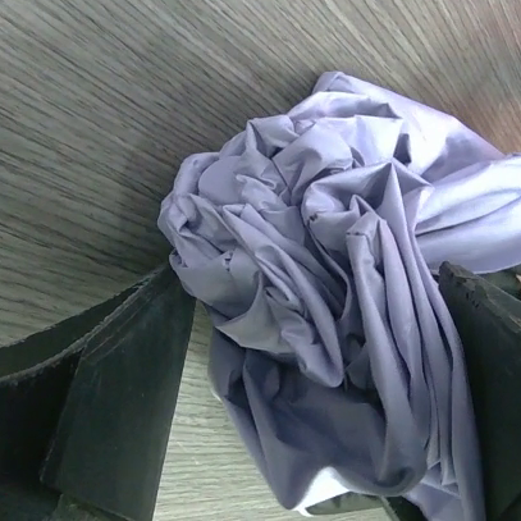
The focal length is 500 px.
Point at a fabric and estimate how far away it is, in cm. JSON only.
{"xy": [312, 232], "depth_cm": 12.8}
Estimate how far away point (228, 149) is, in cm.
13.6
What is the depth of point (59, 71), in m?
0.111
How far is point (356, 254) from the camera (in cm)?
12.0
